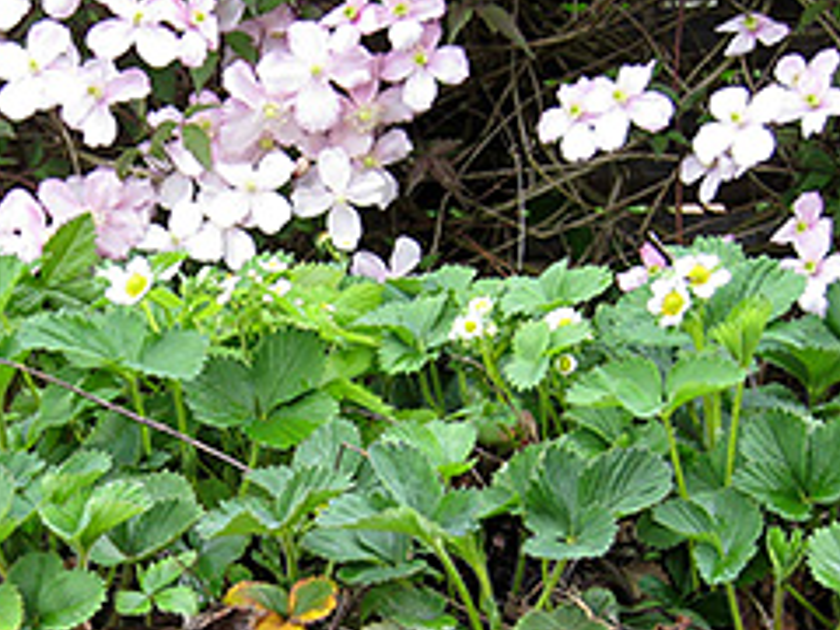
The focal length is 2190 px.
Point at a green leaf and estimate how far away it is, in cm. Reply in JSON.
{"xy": [267, 390], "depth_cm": 117.7}
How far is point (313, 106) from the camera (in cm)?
156.9
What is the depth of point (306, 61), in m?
1.565
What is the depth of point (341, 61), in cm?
157.0
